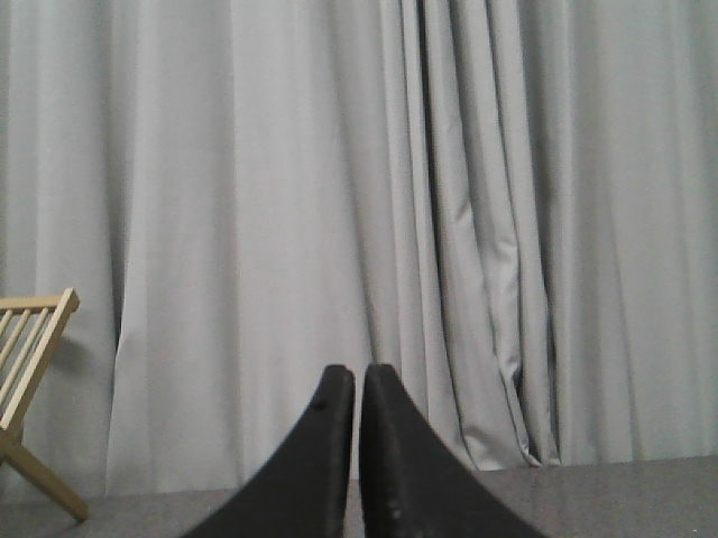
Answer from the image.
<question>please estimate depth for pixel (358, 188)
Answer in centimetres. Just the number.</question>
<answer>78.4</answer>
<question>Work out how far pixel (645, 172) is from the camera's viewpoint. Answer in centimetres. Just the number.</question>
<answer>78.3</answer>
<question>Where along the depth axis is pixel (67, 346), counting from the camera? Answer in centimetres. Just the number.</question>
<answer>73.2</answer>
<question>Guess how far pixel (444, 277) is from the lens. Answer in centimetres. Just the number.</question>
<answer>76.4</answer>
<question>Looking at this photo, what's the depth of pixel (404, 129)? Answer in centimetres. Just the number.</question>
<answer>74.5</answer>
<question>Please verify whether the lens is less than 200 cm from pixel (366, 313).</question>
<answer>yes</answer>
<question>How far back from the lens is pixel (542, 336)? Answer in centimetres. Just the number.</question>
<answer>74.8</answer>
